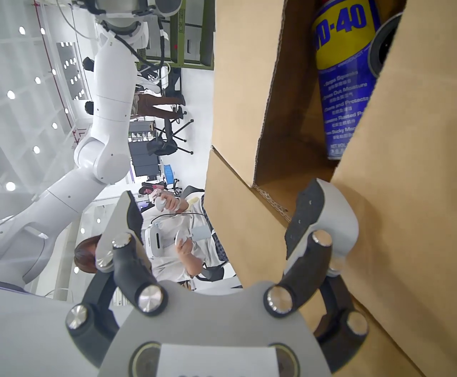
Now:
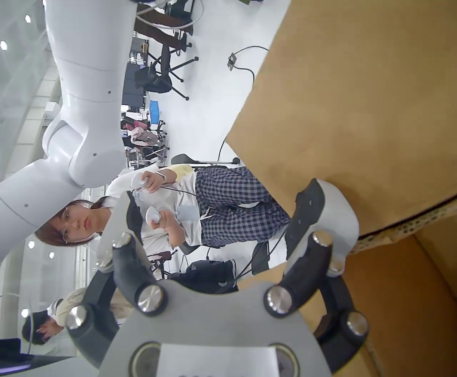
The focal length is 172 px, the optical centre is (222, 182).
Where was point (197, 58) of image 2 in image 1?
[192, 120]
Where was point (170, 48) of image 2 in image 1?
[171, 119]
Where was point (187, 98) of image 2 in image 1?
[191, 152]
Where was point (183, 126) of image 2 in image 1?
[193, 177]
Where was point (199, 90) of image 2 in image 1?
[199, 143]
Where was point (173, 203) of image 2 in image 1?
[187, 227]
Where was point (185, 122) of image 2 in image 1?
[194, 172]
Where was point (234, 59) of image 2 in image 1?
hidden
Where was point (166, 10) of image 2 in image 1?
[162, 93]
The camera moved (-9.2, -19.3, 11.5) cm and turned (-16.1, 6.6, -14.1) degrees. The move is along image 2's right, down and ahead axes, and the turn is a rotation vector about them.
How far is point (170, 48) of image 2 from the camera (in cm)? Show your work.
Same point in image 1: (171, 119)
Lens distortion: too large to triangulate
Depth ≈ 247.4 cm
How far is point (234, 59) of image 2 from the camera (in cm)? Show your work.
Same point in image 1: hidden, so can't triangulate
Depth ≈ 141.8 cm
